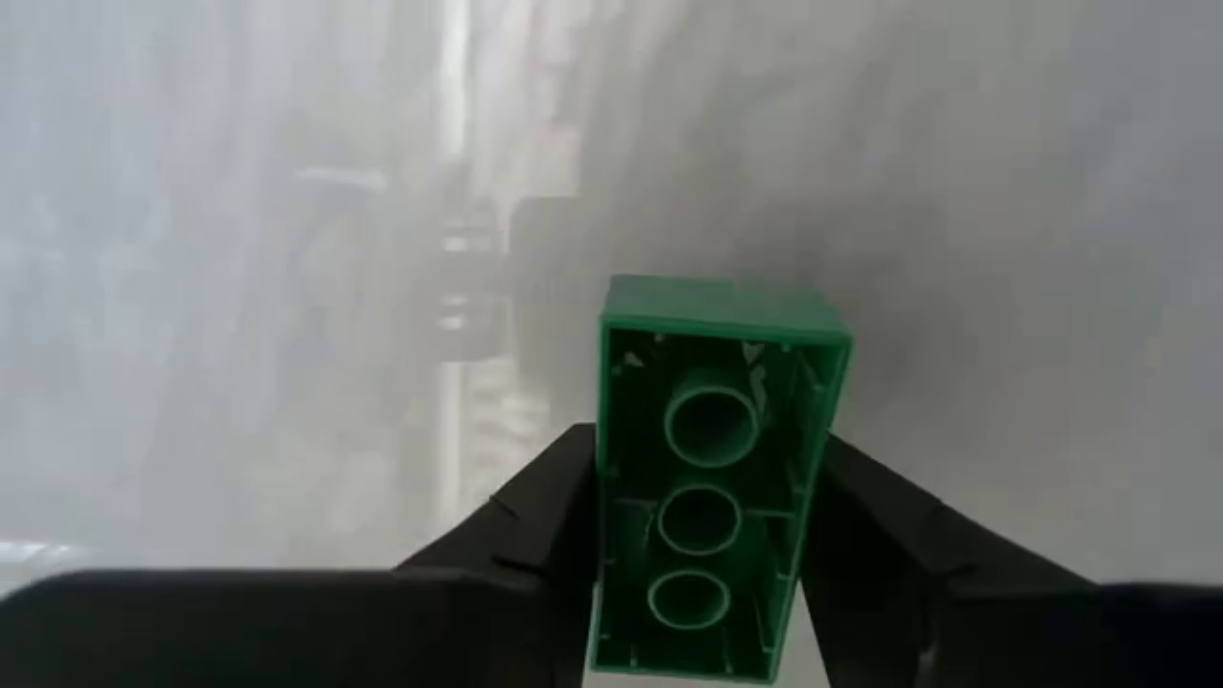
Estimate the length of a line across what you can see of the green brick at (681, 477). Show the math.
Real size: about 2.9 cm
Edges: (597, 471), (814, 487)
Size in pixels = sqrt((814 - 597)^2 + (487 - 471)^2) = 218 px
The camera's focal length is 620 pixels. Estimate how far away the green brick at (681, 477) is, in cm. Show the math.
Depth = focal length * real size / size in pixels = 620 * 2.9 / 218 = 8.2 cm
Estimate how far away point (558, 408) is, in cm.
12.2
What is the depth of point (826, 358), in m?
0.078
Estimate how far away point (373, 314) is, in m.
0.117
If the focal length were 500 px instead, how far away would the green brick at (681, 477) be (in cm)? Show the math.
Depth = focal length * real size / size in pixels = 500 * 2.9 / 218 = 6.7 cm
